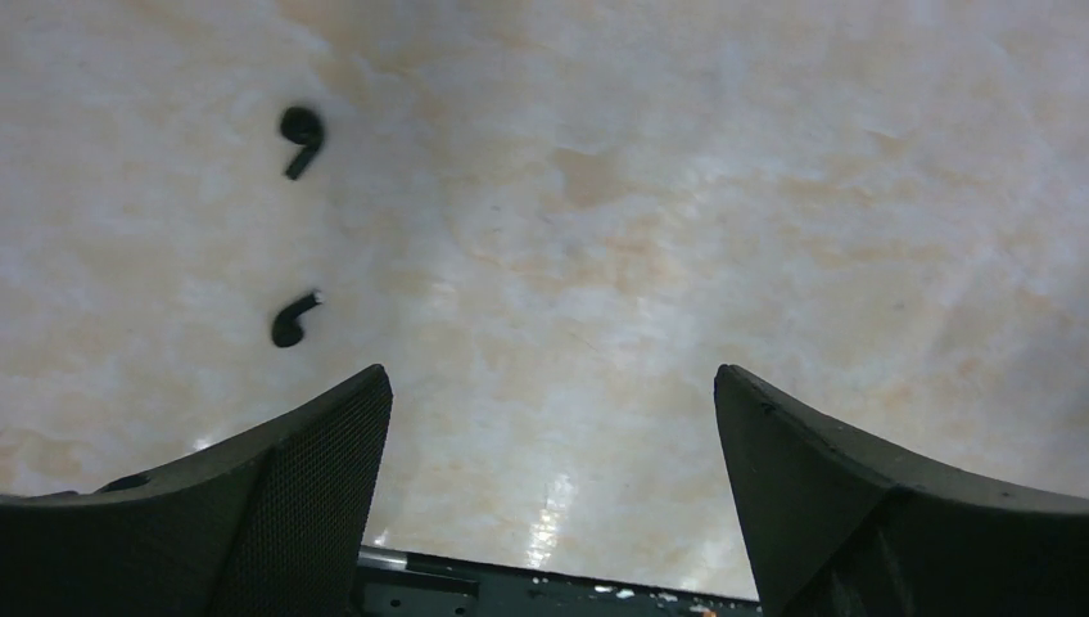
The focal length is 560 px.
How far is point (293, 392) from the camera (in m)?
0.281
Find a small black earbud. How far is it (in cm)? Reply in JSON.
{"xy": [301, 122], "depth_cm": 22.6}
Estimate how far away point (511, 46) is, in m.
0.229
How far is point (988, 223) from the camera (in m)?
0.291
